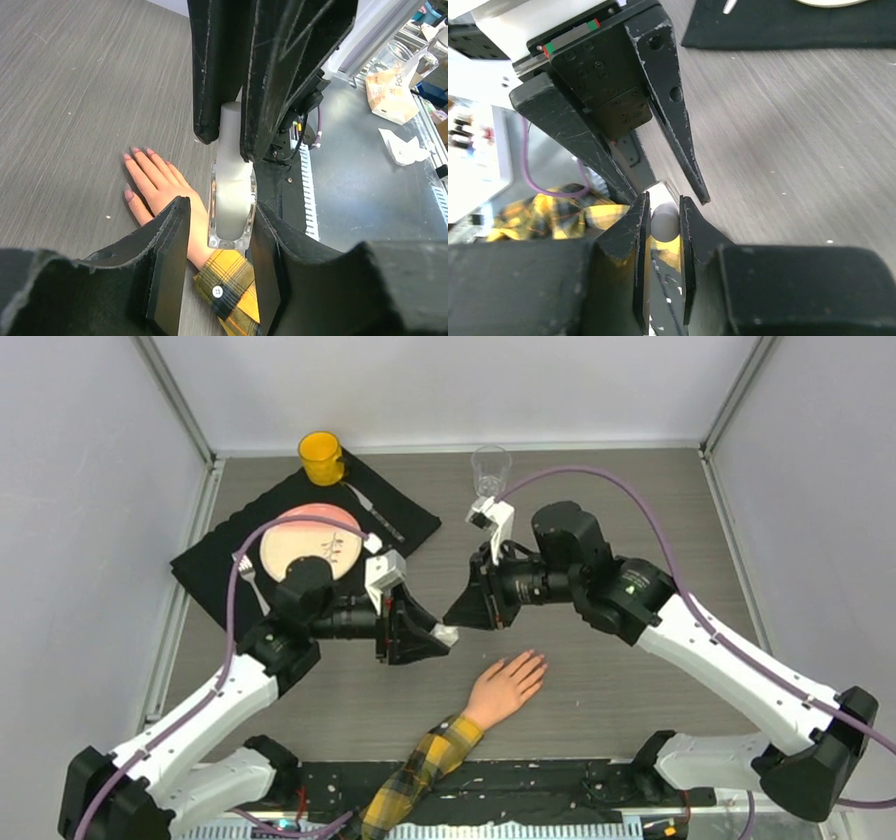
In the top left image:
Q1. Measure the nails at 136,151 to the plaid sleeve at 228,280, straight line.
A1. 8.5 inches.

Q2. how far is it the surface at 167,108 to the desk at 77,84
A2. 5.7 inches.

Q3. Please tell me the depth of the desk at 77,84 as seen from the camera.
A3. 16.9 inches.

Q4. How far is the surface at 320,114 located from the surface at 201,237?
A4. 16.5 inches.

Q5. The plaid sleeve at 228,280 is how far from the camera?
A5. 12.1 inches.

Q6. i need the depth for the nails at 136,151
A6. 15.5 inches.

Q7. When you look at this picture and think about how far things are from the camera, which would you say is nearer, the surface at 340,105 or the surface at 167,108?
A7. The surface at 167,108.

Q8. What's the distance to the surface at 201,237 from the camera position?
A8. 13.2 inches.

